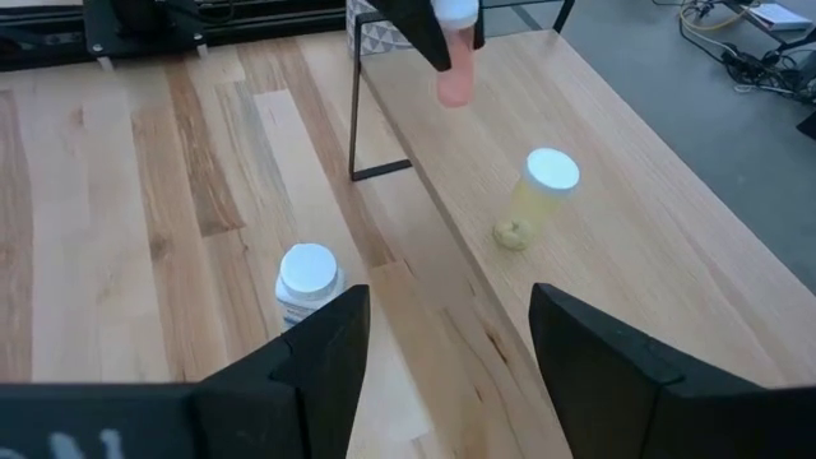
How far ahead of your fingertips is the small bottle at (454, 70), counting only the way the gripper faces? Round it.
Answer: 18 cm
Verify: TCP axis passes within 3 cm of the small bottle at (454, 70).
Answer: nope
